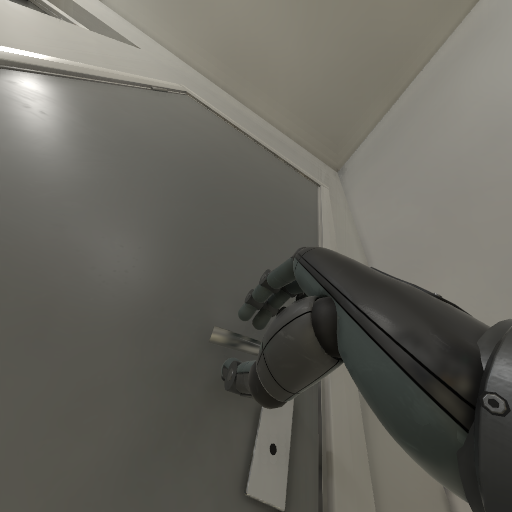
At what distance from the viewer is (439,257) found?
17.16 inches

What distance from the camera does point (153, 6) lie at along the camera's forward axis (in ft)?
4.37

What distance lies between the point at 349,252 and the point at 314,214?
0.19 metres

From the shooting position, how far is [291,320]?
88mm

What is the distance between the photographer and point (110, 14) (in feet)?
4.13

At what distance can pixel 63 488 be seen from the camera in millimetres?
127

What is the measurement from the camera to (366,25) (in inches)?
45.10

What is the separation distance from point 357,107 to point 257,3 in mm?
919

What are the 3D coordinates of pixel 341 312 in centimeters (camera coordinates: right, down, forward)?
(3.4, 2.2, 7.5)

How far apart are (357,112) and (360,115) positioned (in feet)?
0.10

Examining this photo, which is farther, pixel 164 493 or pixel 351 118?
pixel 351 118

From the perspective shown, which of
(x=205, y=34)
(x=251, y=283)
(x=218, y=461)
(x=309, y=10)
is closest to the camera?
(x=218, y=461)

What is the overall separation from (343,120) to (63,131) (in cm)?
169.0

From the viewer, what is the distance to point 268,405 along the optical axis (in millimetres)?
100

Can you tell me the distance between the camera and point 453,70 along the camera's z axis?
0.84 meters

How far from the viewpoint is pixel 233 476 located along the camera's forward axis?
0.17 m

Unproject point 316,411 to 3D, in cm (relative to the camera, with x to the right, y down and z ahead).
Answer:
(7.8, 20.0, 24.2)

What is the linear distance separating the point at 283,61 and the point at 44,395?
1927 mm

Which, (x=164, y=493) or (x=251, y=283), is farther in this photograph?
(x=251, y=283)

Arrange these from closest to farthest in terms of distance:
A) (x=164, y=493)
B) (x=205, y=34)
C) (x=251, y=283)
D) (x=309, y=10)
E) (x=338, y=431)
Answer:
(x=164, y=493) < (x=338, y=431) < (x=251, y=283) < (x=309, y=10) < (x=205, y=34)

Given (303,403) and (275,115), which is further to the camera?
(275,115)

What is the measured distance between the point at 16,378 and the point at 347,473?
32.0cm

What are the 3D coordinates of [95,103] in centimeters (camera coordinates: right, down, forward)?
(-39.2, -37.2, 45.9)
